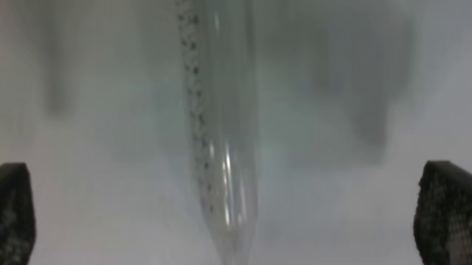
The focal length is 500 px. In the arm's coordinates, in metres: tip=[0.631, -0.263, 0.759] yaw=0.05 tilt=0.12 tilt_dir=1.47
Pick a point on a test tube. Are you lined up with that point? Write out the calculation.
Test tube: at (212, 77)
Where the gripper would land: (218, 141)
Offset right in the picture ≈ -0.002 m
Offset up in the picture ≈ 0.020 m
Picture right, in the arm's axes = (cos(yaw), sin(yaw)) = (cos(0.05), sin(0.05)) = (0.999, 0.050)
Picture up, in the arm's axes = (-sin(yaw), cos(yaw)) = (-0.050, 0.999)
Move = offset right * picture right + offset up * picture up = -0.002 * (0.999, 0.050) + 0.020 * (-0.050, 0.999) = (-0.003, 0.020) m
Goal = tip + move = (0.631, -0.263) + (-0.003, 0.020) = (0.628, -0.243) m
Length of the move = sqrt((-0.003)^2 + 0.020^2) = 0.02022 m
Lined up (within 0.02 m)? 0.02022 >= 0.02, so no
